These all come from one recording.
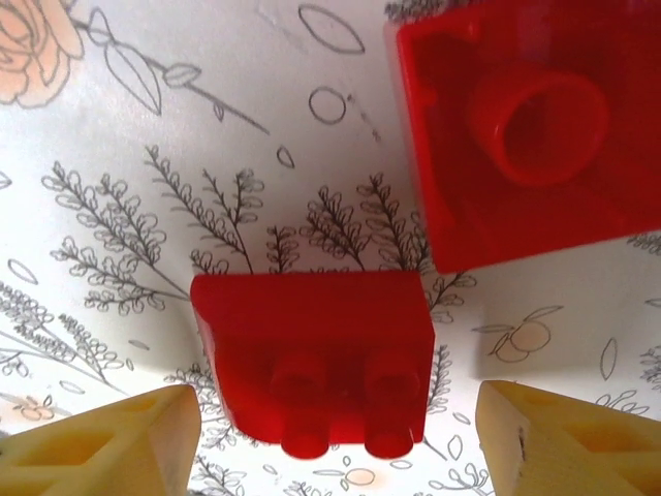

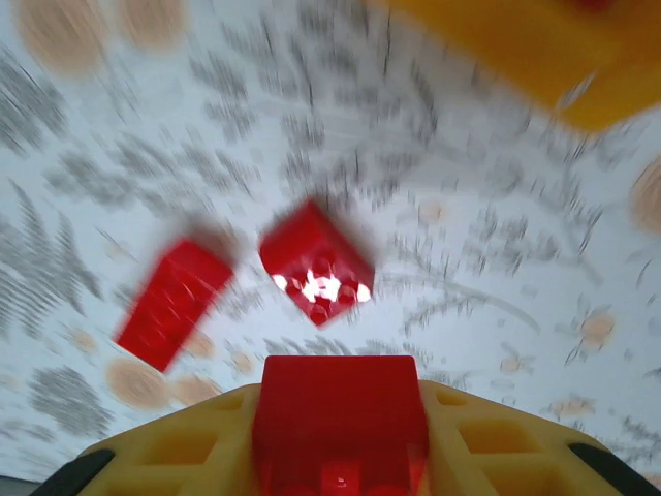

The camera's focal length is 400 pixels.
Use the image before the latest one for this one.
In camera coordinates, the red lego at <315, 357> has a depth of 72 millimeters.
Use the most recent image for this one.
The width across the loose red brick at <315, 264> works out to 36 millimeters.
